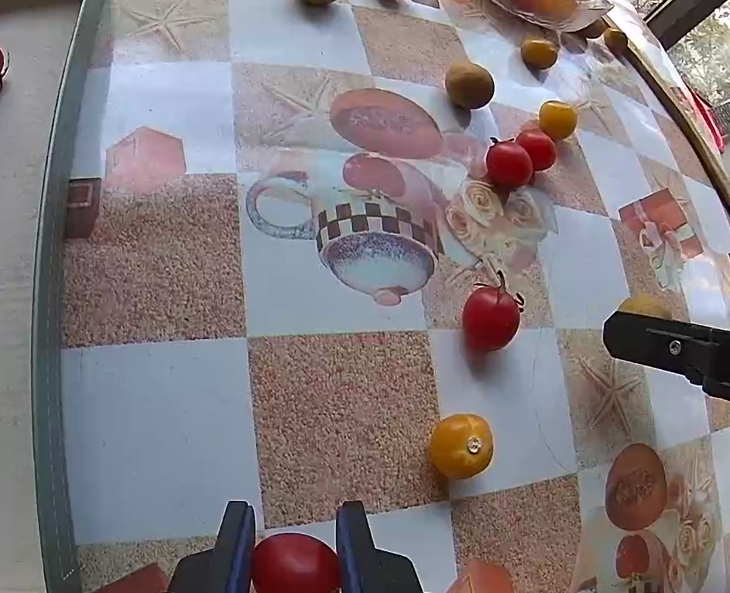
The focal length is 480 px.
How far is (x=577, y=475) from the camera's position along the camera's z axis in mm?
180

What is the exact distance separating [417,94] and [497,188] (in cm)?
5.9

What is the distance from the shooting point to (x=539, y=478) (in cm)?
17.2

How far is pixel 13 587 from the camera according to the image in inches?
3.67

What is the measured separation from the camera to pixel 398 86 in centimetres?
21.8

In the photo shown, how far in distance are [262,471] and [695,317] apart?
27.7 centimetres

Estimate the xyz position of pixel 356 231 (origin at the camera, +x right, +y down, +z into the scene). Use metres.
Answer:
(-0.003, -0.024, 0.179)

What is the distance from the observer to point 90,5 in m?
0.151

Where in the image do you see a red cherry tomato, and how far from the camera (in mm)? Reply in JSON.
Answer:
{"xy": [295, 575], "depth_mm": 100}

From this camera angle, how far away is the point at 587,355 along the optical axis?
203 mm

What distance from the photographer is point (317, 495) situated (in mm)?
141

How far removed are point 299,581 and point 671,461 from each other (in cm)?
21.2

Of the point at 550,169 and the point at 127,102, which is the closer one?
the point at 127,102

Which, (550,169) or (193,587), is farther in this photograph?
(550,169)

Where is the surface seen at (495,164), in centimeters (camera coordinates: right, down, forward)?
(5.9, -6.1, 20.7)

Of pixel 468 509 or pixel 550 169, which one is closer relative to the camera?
pixel 468 509

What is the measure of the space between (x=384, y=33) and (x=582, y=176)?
0.430 feet

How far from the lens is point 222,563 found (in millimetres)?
81
